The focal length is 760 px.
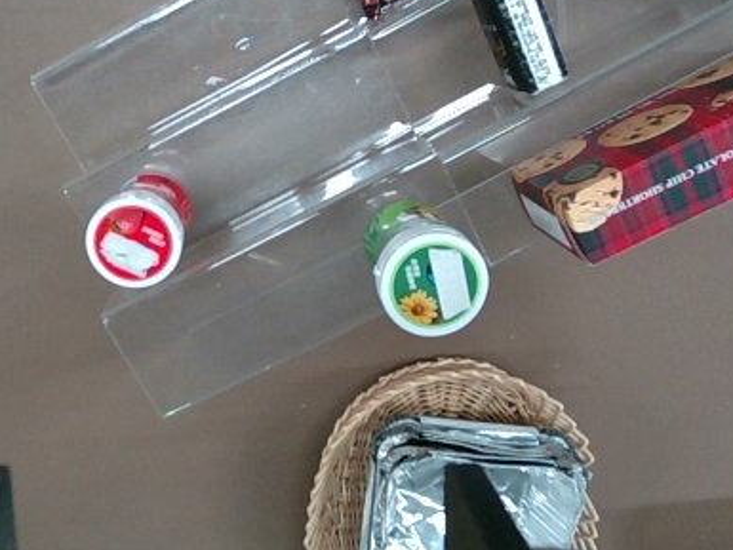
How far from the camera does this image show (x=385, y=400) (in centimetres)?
62.5

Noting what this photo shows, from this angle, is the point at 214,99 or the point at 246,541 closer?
the point at 214,99

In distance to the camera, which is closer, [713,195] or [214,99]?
[713,195]

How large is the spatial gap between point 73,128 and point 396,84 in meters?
0.249

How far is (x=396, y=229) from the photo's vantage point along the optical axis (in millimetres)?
398

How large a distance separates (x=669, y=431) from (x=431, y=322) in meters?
0.395

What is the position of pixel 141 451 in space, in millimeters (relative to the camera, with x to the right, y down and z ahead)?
(-190, 150, 638)

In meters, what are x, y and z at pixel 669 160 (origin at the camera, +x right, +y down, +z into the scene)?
(0.147, -0.057, 0.386)

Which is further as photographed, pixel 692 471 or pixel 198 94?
pixel 692 471

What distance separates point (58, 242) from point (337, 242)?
0.226 m

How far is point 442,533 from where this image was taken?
1.913 ft

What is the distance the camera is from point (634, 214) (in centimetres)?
39.1

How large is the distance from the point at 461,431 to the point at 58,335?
0.328m

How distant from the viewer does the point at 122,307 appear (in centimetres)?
52.1

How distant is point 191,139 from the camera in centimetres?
55.7

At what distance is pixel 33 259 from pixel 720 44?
554mm

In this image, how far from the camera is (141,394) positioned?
2.039 feet

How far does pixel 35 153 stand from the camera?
55.1 cm

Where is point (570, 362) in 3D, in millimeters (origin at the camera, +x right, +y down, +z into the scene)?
(168, 72, 662)

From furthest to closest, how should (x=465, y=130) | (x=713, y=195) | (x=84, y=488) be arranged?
(x=84, y=488)
(x=465, y=130)
(x=713, y=195)

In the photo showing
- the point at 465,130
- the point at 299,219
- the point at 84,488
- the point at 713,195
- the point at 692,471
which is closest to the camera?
the point at 713,195

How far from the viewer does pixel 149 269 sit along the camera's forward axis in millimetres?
409

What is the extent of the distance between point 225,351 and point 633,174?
0.941ft
